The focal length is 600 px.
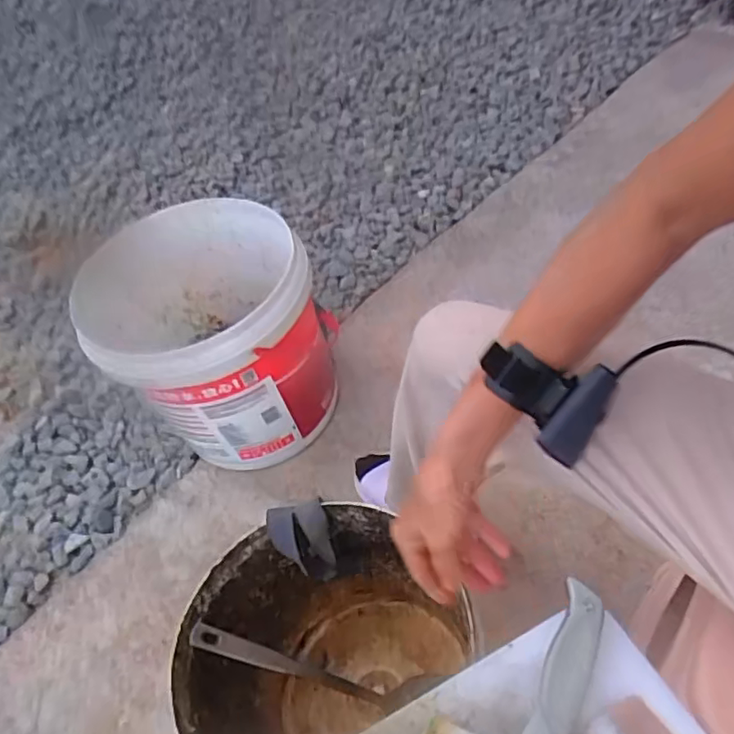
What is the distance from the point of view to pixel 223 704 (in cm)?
59.7

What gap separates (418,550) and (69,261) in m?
1.229

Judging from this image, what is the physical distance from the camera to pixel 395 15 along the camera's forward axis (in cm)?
202.2

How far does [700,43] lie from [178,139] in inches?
56.80

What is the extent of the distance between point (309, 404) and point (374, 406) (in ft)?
0.458

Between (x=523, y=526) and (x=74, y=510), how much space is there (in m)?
0.731

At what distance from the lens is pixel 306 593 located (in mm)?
724

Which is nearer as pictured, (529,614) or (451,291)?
(529,614)

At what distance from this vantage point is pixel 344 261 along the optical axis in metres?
1.328

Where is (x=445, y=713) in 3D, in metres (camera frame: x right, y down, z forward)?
(0.051, 0.225, 0.369)

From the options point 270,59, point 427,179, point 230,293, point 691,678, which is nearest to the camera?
point 691,678

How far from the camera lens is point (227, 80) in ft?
6.269

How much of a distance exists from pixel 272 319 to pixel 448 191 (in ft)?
2.568

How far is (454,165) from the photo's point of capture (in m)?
1.478

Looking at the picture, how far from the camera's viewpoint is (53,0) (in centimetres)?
235.6

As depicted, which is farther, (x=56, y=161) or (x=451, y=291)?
(x=56, y=161)

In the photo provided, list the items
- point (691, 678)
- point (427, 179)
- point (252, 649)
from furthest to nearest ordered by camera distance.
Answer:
point (427, 179) > point (252, 649) > point (691, 678)

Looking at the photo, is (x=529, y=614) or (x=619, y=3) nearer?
(x=529, y=614)

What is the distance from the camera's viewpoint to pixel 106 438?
1.109m

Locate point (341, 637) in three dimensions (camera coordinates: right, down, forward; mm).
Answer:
(-33, 369, 794)

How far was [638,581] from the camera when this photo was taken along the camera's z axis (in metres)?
0.761

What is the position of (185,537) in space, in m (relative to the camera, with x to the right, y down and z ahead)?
(-0.282, 0.271, 0.953)

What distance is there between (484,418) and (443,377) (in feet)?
0.342
